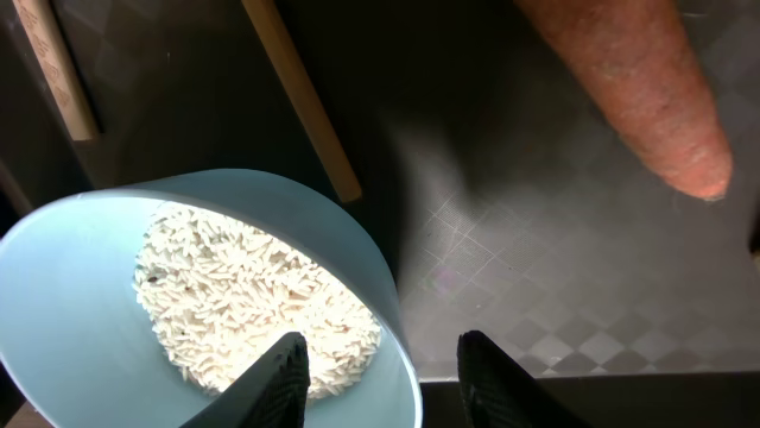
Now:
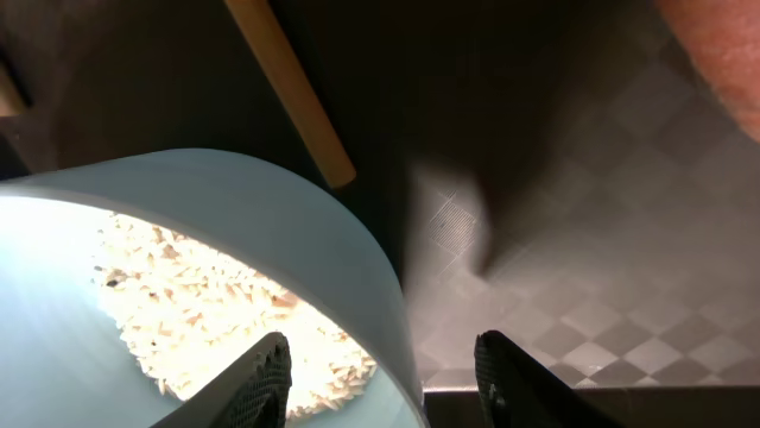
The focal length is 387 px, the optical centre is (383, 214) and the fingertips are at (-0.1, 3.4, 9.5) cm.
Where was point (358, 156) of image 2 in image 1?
[363, 177]
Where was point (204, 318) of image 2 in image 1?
[232, 308]
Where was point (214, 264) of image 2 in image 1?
[243, 263]
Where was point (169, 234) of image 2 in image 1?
[206, 238]
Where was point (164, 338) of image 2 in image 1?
[194, 327]
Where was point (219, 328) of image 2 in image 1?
[243, 317]
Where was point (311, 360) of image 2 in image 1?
[318, 349]
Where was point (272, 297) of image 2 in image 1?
[289, 291]
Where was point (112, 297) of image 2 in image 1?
[149, 292]
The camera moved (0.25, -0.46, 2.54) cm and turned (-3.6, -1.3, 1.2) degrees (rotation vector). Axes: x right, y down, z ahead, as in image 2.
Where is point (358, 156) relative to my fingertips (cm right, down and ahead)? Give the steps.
Same point in image 1: (363, 177)
Lens distortion: small
With the camera's turn undone = (363, 177) rotated by (3.6, 1.3, -1.2) degrees = (371, 153)
Disparity in x = 371 - 358 = 13 px
Pixels from centre = 371 - 383 = -12 px
Depth = (focal length · move right - pixels from centre · move ahead) / disparity = (387 · 0.25 - (-12) · 2.54) / 13 = (96.75 - (-30.48)) / 13 = 127.23 / 13 = 9.8 cm
Right of the camera = (x - centre x) · depth / focal length = (358 - 383) · 9.8 / 387 = -0.6 cm
Down from the camera = (y - centre y) · depth / focal length = (156 - 214) · 9.8 / 387 = -1.5 cm
From the fingertips = (right, down, depth) - fingertips = (-0.6, -1.5, 9.8) - (-0.1, 3.4, 9.5) = (-0.5, -4.9, 0.3) cm
If I closed now, would that point be between the fingertips? no
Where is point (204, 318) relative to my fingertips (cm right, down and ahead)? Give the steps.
Same point in image 1: (232, 308)
Lens distortion: small
With the camera's turn undone = (232, 308) rotated by (3.6, 1.3, -1.2) degrees = (246, 285)
Disparity in x = 246 - 204 = 42 px
Pixels from centre = 246 - 383 = -137 px
Depth = (focal length · move right - pixels from centre · move ahead) / disparity = (387 · 0.25 - (-137) · 2.54) / 42 = (96.75 - (-347.98)) / 42 = 444.73 / 42 = 10.6 cm
Right of the camera = (x - centre x) · depth / focal length = (204 - 383) · 10.6 / 387 = -4.9 cm
Down from the camera = (y - centre y) · depth / focal length = (318 - 214) · 10.6 / 387 = 2.8 cm
From the fingertips = (right, down, depth) - fingertips = (-4.9, 2.8, 10.6) - (-0.1, 3.4, 9.5) = (-4.8, -0.6, 1.1) cm
If I closed now, would that point be between the fingertips? maybe
